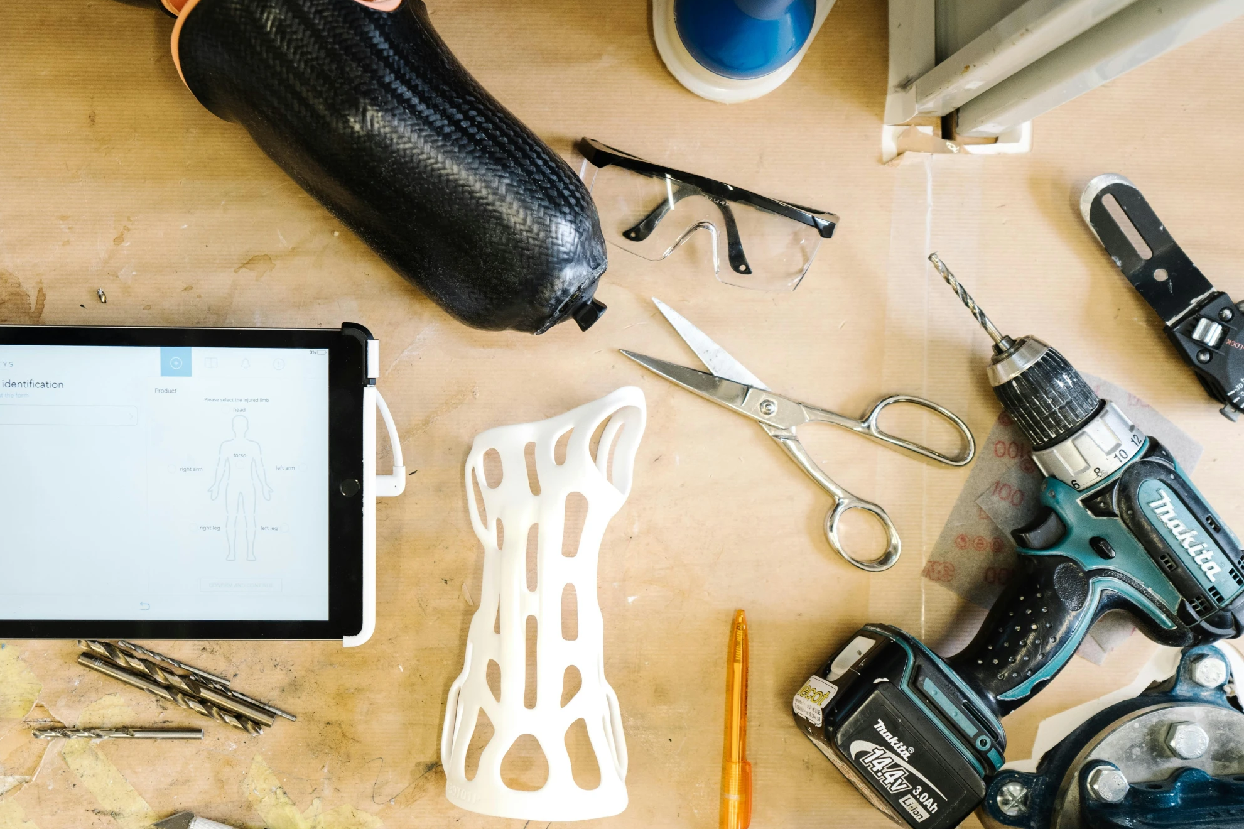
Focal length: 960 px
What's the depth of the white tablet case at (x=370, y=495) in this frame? 52.0 centimetres.
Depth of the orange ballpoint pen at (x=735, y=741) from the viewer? 55.2 centimetres.
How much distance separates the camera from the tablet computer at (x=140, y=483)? 51.9 centimetres.
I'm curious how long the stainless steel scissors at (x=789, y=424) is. 20.5 centimetres.
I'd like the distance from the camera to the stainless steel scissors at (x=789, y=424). 55.3 centimetres.
